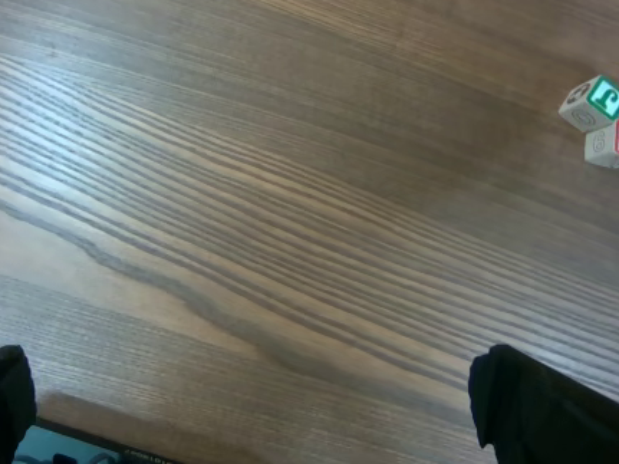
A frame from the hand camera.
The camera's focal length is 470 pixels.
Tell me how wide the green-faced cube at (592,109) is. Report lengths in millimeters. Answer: 38 millimeters
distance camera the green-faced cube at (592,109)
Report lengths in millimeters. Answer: 370 millimeters
